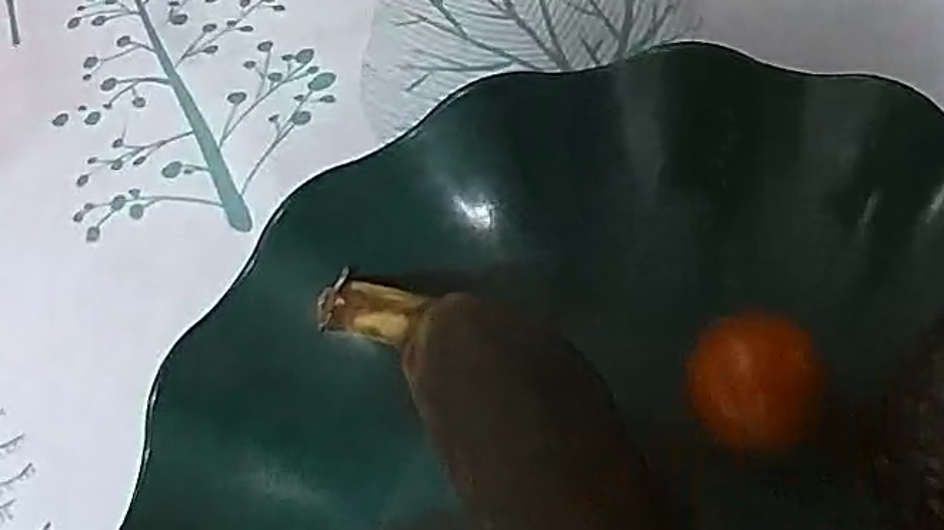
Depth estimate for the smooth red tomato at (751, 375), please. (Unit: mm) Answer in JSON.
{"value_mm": 166}
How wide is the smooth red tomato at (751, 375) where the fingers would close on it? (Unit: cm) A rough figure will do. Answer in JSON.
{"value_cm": 3}
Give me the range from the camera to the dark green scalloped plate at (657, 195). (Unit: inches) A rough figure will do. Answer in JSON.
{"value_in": 8}
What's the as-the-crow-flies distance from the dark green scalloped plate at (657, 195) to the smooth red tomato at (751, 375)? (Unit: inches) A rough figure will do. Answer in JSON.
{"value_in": 2}
